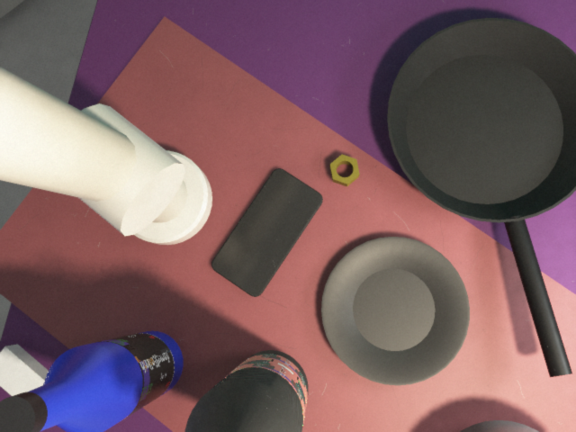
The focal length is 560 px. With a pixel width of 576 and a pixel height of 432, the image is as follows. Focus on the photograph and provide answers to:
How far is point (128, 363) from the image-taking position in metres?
0.500

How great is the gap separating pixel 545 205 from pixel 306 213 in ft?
0.882

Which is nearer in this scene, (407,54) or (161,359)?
(161,359)

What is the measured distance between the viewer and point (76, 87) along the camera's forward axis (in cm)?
72.5

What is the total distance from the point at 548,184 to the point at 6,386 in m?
0.670

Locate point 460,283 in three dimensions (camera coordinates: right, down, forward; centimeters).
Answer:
(19.7, 7.6, 64.3)

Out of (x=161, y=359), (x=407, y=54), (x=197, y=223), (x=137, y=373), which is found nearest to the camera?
(x=137, y=373)

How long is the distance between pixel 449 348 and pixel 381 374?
8.3cm

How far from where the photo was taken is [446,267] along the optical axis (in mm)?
647

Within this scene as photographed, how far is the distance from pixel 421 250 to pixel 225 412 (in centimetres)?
33.6

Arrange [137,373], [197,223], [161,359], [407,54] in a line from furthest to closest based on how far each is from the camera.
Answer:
[407,54], [197,223], [161,359], [137,373]

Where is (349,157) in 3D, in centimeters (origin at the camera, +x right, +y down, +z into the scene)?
(7.3, -7.0, 67.0)

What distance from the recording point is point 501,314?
651mm

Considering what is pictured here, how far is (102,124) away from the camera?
1.451ft

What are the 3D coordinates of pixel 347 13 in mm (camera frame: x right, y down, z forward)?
(76, -257, 715)

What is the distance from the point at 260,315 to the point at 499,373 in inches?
11.11

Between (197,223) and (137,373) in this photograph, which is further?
(197,223)

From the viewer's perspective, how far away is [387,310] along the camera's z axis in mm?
656

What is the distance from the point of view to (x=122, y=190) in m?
0.478

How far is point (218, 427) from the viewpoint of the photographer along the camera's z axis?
387 millimetres

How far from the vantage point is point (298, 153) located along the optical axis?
0.693m

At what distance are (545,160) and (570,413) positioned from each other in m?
0.290
